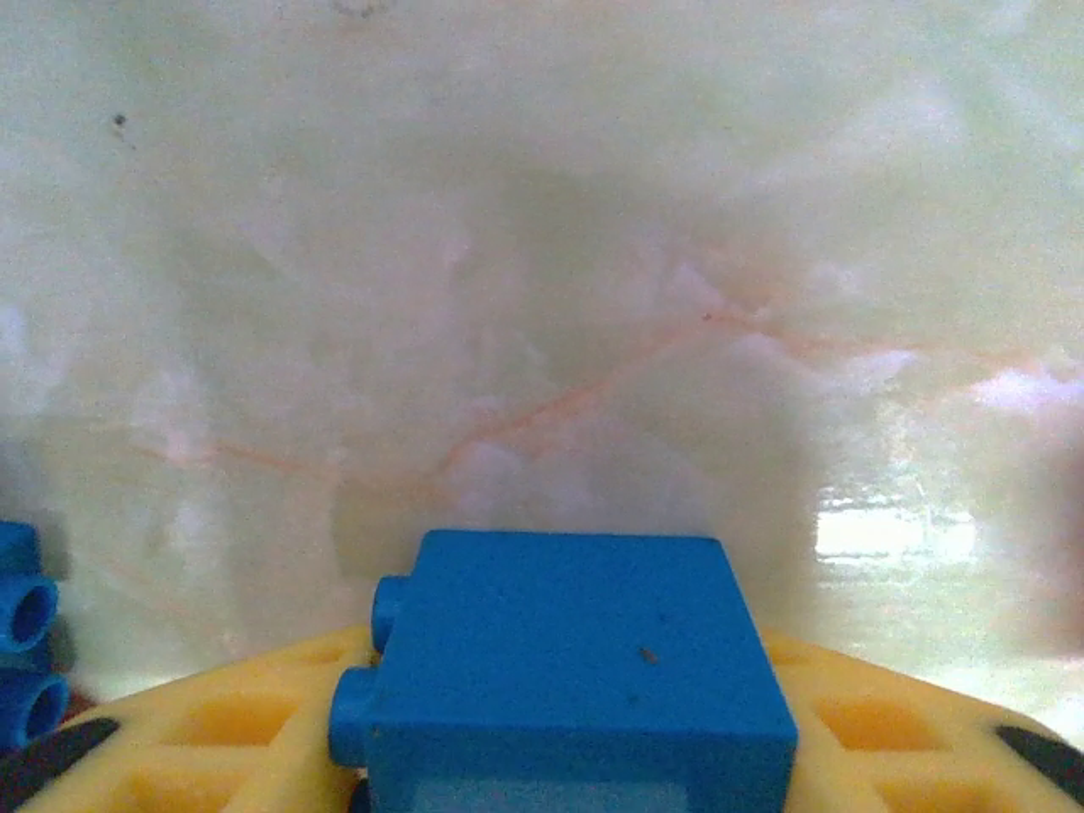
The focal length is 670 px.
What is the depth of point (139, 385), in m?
0.08
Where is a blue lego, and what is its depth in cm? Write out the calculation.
Pixel: (578, 673)
Edge pixels: (348, 671), (771, 671)
Size in pixels = 771 - 348 = 423 px
Real size ≈ 4.3 cm
Distance from the camera = focal length × real size / size in pixels = 670 × 4.3 / 423 = 6.8 cm
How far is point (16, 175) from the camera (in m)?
0.07
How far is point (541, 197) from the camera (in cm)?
7.3
